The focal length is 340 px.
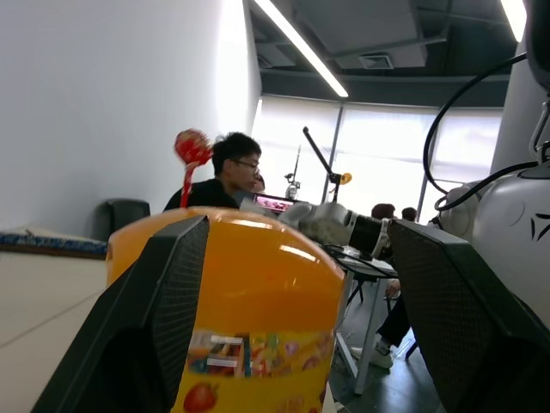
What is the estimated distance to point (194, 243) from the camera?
0.288 feet

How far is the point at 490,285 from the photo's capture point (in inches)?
2.54

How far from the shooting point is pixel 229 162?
45.28 inches

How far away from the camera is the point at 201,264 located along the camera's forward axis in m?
0.096

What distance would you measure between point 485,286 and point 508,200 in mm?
250

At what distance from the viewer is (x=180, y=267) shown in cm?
7.5

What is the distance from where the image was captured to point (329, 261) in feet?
0.542

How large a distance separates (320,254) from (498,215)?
0.191m

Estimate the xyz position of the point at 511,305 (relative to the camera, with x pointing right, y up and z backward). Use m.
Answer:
(0.043, -0.018, -0.061)

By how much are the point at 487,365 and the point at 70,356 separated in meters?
0.074

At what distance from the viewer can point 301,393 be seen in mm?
149

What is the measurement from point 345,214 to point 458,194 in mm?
165

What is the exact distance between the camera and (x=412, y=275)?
8.9cm

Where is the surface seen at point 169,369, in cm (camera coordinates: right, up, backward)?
(-2.1, -3.2, -6.7)

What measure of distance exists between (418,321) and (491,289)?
25 millimetres

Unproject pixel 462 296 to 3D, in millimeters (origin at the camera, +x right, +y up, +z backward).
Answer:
(37, -17, -66)

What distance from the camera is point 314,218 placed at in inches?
20.03

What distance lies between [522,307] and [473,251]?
0.015 metres
